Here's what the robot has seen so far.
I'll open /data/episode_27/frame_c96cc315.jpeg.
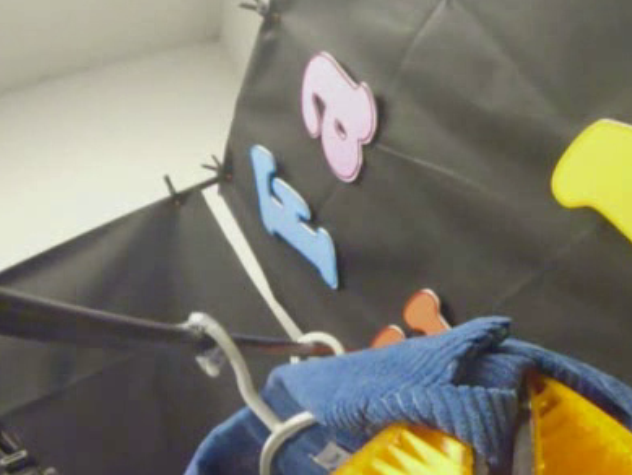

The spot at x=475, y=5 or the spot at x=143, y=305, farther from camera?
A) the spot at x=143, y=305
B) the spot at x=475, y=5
A
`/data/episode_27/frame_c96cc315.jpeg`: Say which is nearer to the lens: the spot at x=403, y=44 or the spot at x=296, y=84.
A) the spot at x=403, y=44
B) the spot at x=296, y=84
A
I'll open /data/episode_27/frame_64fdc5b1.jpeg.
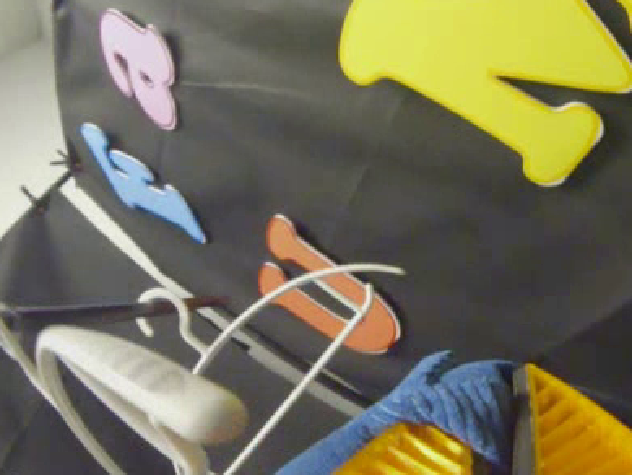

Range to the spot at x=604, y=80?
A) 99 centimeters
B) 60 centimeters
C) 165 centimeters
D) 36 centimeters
D
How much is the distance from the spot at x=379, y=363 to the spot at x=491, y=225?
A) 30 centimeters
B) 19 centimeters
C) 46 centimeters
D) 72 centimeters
C
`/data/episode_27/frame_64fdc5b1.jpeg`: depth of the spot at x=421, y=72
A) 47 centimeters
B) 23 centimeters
A
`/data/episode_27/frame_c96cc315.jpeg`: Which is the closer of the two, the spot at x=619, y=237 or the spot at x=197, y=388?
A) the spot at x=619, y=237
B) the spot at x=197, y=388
A
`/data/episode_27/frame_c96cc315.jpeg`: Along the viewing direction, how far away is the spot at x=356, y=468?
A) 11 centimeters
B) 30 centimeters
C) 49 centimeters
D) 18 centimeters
A
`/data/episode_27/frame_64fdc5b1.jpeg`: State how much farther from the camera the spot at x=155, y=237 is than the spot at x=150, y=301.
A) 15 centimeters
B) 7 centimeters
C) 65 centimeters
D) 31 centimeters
C
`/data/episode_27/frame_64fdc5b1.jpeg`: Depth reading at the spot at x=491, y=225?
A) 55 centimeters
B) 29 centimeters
A
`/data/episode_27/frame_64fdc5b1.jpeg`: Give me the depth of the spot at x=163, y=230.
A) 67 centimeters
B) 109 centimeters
B
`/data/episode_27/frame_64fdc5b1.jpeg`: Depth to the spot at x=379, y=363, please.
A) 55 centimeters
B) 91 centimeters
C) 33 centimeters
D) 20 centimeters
B
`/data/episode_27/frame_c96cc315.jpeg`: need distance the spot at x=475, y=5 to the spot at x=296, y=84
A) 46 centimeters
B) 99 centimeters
A
